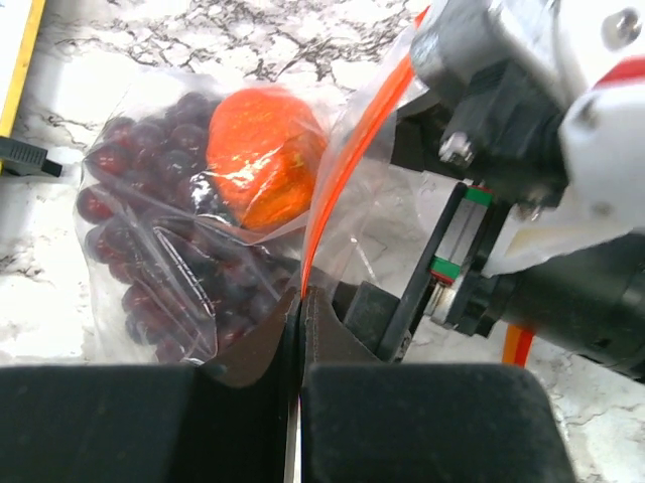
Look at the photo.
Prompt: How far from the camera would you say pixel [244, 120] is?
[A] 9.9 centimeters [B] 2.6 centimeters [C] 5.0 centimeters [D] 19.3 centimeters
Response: D

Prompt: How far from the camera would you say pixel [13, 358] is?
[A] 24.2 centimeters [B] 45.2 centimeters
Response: A

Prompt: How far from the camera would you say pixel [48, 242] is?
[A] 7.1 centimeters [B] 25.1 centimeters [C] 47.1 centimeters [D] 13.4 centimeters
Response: B

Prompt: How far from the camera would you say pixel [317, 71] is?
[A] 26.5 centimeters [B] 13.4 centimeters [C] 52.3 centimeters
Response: A

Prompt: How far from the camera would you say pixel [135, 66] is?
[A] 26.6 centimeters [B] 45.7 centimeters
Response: A

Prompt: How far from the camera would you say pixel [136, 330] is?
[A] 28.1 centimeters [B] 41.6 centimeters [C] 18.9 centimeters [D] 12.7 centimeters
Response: C

